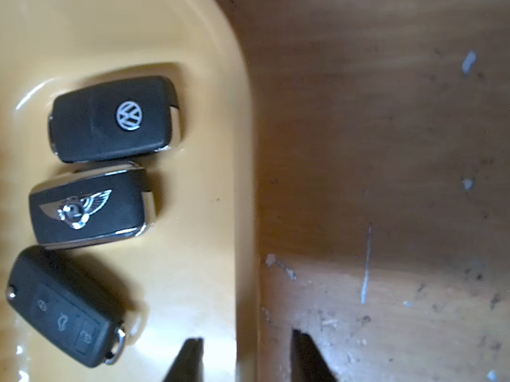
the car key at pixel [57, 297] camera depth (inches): 6
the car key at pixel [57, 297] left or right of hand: left
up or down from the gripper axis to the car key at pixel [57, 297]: down
